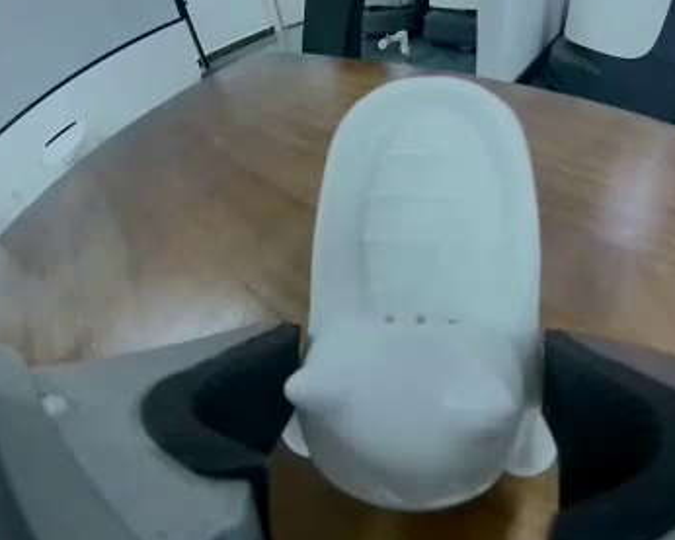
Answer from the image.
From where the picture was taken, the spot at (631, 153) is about 14.0cm away.
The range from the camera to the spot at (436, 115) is 8.3cm.
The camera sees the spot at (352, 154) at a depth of 9.4cm.
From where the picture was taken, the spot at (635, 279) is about 10.8cm away.
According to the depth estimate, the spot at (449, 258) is 8.4cm from the camera.
